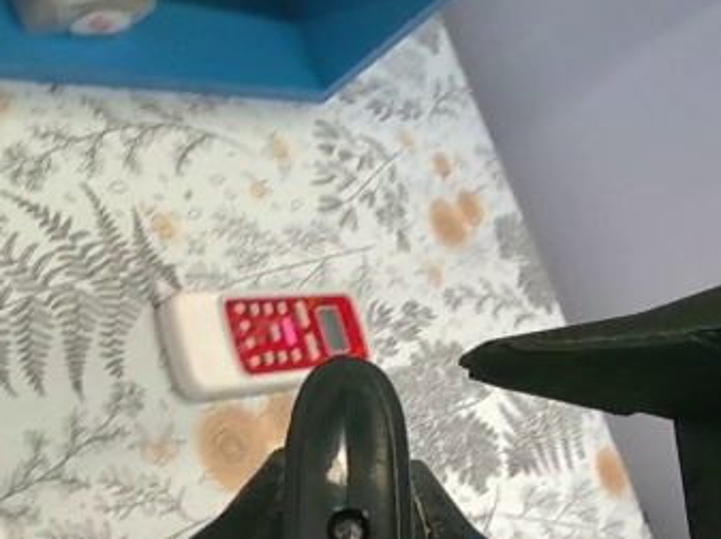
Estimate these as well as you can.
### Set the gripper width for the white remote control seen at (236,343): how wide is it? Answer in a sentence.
To fit around the white remote control seen at (236,343), the fingers should spread 2.1 in.

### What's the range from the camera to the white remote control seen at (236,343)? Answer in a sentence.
The photo places the white remote control seen at (236,343) at a depth of 16.6 in.

